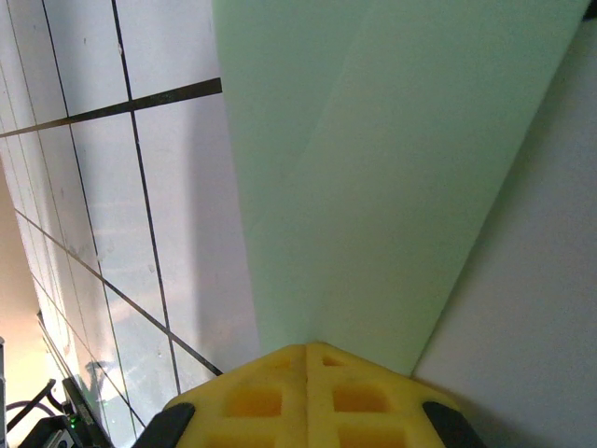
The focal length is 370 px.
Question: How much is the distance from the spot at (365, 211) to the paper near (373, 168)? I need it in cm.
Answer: 0.9 cm

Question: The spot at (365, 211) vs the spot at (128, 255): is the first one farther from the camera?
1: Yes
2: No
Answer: 2

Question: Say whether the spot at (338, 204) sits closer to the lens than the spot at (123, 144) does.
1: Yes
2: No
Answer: 1

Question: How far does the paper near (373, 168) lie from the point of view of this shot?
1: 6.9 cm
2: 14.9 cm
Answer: 1

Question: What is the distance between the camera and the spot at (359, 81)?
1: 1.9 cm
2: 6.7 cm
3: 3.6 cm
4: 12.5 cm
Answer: 2

